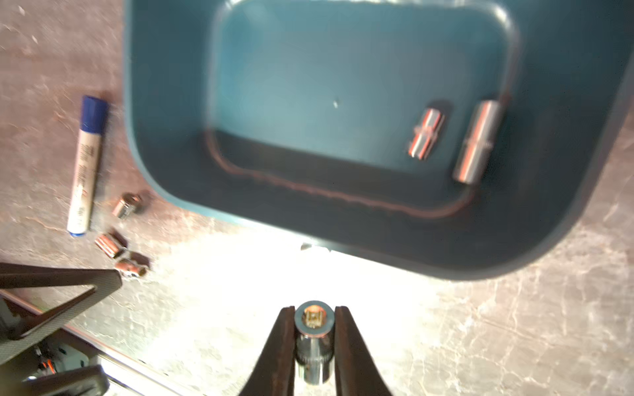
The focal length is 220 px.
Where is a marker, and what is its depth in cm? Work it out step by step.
Pixel: (93, 106)
Edges: (78, 236), (95, 98)
Apparent span = sqrt((95 - 78)^2 + (236 - 98)^2) = 139 px
Real span: about 14.3 cm
Distance from the camera = focal length * real span / apparent span = 220 * 14.3 / 139 = 22.6 cm
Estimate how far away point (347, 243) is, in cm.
12.1
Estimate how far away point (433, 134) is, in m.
0.148
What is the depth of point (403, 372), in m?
0.196
